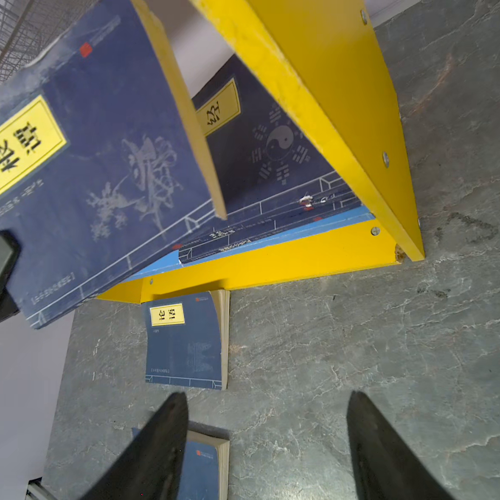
Input: Suppose you stand behind the camera facing the same way. Which shoulder, right or left, is the navy book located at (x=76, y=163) closer to?
Output: left
Input: From the camera's view, to sweep the navy book away from the gripper, do you sweep to the right?
Output: no
